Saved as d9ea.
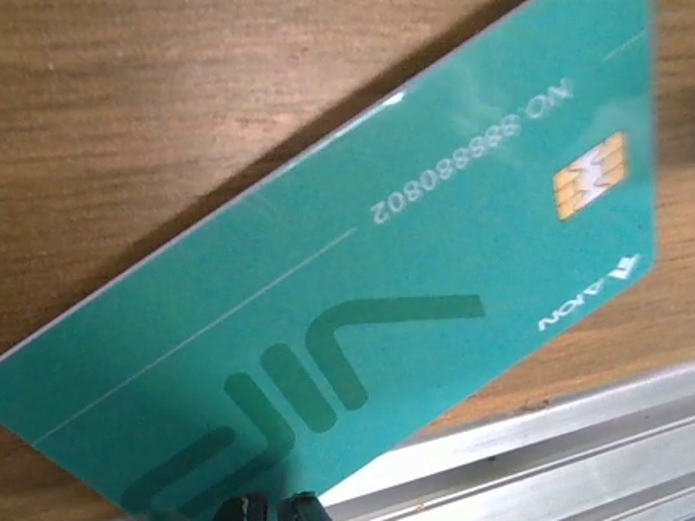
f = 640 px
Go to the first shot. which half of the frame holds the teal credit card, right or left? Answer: Right.
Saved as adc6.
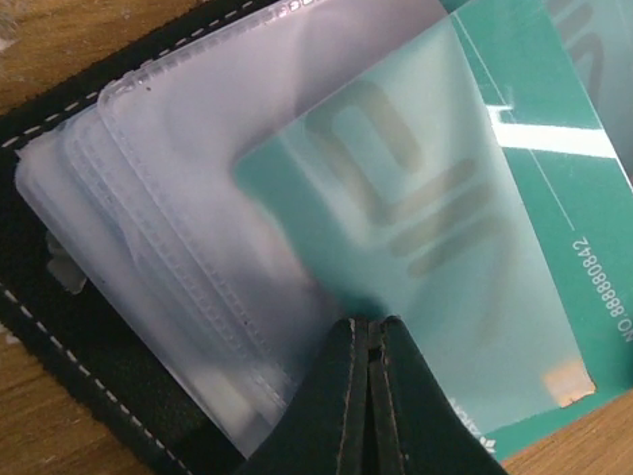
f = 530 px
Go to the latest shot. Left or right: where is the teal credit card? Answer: Right.
